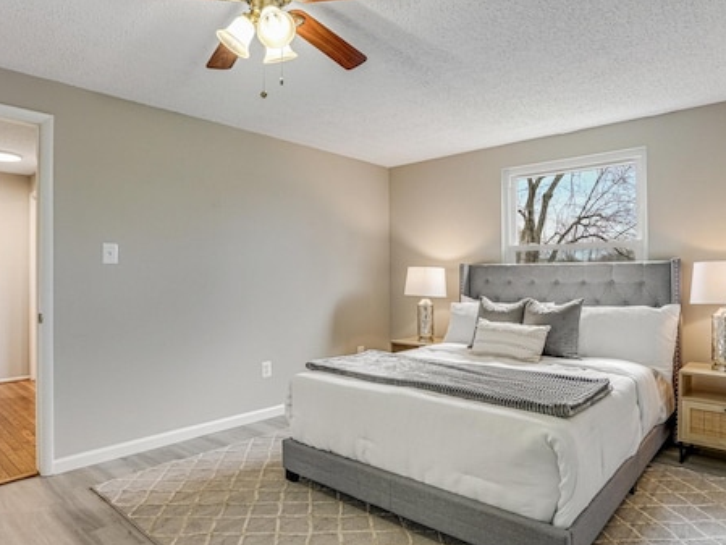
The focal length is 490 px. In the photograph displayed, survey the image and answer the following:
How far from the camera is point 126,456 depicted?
326 cm

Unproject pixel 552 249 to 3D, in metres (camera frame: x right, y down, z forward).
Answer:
(1.65, -0.19, 4.23)

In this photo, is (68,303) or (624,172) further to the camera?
(624,172)

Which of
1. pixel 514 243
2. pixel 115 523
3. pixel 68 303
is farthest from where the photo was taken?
pixel 514 243

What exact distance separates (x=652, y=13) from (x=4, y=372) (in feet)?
22.8

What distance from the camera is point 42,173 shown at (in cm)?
301

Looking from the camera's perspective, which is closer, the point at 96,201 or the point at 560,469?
the point at 560,469

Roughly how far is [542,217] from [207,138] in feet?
9.52

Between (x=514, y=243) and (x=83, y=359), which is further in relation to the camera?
(x=514, y=243)

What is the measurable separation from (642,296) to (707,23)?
1912 mm

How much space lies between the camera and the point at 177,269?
11.8 feet

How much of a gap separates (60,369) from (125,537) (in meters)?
1.27

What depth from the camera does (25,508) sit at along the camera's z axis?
99.3 inches

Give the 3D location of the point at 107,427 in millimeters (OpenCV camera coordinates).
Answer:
(-1694, 1034, 3215)

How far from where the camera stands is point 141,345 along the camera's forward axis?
3.39 metres

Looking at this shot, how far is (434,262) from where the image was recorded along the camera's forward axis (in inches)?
197

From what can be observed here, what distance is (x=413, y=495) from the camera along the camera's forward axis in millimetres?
2175

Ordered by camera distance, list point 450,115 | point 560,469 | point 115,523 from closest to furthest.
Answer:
point 560,469, point 115,523, point 450,115

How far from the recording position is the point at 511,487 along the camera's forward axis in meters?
1.89

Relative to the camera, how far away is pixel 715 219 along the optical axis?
3388 millimetres

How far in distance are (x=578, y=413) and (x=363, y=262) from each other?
10.9 ft

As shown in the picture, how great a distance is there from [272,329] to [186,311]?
2.64ft

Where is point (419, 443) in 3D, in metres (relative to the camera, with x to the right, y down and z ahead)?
(0.26, 0.79, 2.20)
